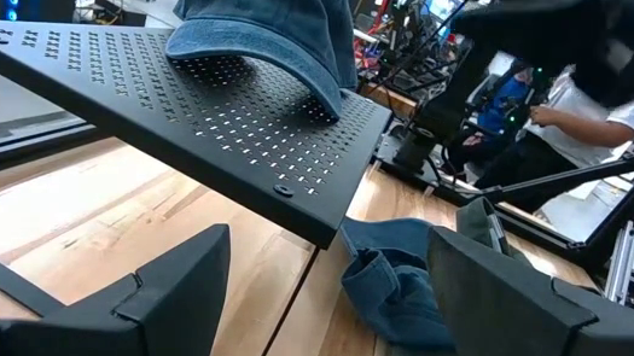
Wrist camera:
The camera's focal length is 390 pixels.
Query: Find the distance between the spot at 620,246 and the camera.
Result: around 69 cm
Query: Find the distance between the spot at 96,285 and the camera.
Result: around 28 cm
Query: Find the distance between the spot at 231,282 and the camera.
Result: around 34 cm
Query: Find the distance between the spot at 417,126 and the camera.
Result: around 75 cm
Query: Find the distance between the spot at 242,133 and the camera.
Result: around 22 cm
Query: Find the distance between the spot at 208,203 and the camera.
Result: around 43 cm
